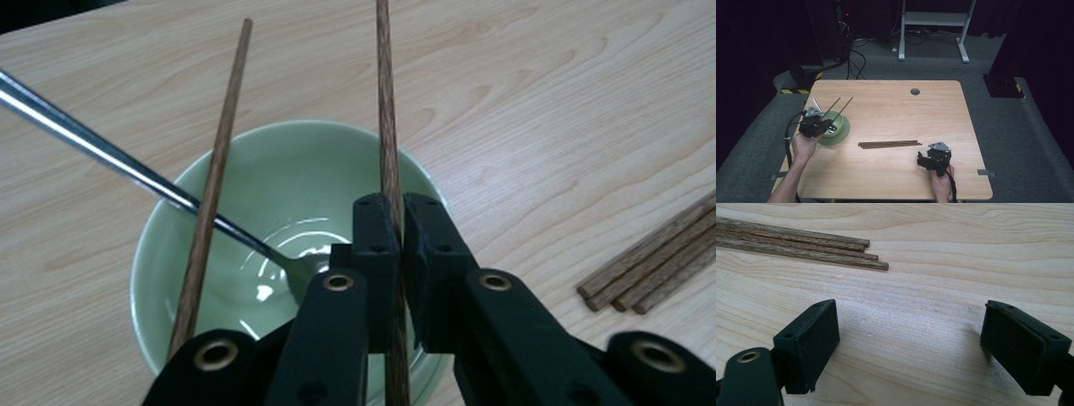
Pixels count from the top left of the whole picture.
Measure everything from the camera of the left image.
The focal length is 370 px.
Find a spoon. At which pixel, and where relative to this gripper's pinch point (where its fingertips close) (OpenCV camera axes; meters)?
[125,166], offset (-0.099, -0.022, 0.026)

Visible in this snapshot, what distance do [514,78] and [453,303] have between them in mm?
248

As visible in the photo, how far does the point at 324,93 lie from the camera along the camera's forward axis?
0.885 ft

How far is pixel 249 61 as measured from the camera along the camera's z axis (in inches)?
11.29

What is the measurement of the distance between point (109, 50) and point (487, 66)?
30.3cm

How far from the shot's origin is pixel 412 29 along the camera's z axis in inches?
11.95

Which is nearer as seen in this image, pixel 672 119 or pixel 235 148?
pixel 235 148

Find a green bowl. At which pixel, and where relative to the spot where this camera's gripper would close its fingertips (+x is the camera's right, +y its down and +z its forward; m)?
(252, 181), offset (-0.060, -0.018, 0.061)

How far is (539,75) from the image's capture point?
0.277 meters

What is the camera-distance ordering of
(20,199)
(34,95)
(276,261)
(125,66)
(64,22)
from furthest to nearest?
(64,22) → (125,66) → (20,199) → (276,261) → (34,95)

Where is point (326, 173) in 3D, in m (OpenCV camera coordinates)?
(-0.016, -0.015, 0.182)

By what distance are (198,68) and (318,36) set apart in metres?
0.099

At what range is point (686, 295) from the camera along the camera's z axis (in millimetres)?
195

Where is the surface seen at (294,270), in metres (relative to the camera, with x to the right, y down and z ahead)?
(-0.029, 0.030, 0.168)

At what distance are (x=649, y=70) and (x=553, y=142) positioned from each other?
11.4cm

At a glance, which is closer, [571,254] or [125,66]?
[571,254]

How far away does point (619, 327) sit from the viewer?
7.38 inches

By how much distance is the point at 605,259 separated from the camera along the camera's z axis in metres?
0.205

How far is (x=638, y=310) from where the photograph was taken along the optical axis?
0.619ft
